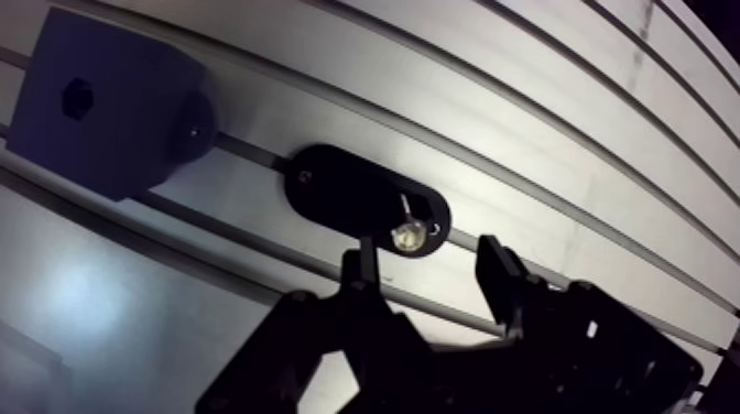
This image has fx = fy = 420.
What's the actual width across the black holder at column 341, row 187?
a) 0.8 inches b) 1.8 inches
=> b) 1.8 inches
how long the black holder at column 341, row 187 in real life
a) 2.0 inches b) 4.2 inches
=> b) 4.2 inches
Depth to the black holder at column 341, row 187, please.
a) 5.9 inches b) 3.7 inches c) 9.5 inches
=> c) 9.5 inches
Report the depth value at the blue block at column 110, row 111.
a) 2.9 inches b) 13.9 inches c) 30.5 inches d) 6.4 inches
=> d) 6.4 inches
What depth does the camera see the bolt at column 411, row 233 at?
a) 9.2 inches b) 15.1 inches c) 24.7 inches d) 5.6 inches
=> a) 9.2 inches
